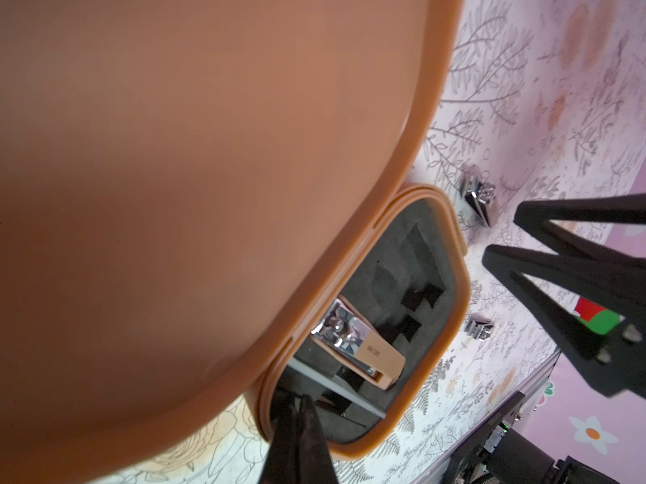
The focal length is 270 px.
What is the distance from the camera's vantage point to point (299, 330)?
87 millimetres

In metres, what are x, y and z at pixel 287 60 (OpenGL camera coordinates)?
(-0.008, 0.039, -0.063)

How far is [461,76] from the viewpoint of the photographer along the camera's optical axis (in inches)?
4.70

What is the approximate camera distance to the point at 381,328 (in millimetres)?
121

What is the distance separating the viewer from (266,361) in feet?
0.27

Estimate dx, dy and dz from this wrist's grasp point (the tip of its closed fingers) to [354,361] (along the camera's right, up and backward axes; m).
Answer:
(0.020, 0.006, -0.019)

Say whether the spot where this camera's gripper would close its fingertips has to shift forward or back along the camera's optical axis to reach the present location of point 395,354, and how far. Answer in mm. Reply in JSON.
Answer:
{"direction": "forward", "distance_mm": 34}

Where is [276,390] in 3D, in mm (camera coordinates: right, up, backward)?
(-16, -46, -87)

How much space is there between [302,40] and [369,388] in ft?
0.42

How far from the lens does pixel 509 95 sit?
0.487 ft

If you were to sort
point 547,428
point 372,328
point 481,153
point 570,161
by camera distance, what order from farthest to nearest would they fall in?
point 547,428 > point 570,161 > point 481,153 > point 372,328

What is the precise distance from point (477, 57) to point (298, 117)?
10.0 cm

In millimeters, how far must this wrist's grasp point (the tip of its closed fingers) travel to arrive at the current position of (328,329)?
25

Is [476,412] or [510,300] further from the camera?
[476,412]

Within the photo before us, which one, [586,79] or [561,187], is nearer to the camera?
[586,79]

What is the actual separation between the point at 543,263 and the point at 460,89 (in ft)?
0.29

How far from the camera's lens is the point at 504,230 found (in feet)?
0.66

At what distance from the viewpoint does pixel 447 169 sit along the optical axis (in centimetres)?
13.5

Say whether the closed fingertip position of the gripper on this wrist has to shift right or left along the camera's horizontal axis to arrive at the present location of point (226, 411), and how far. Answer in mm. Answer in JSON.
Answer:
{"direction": "left", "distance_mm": 29}

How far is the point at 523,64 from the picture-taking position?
0.482 feet

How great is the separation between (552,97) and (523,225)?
7.6 cm

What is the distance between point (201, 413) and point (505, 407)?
0.45 metres

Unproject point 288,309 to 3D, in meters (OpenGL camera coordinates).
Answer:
(-0.012, -0.021, -0.086)

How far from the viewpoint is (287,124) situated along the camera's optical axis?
0.220 feet

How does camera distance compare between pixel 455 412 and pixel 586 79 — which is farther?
pixel 455 412

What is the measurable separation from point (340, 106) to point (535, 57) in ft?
0.47

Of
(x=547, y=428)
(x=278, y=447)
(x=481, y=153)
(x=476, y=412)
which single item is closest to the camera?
(x=278, y=447)
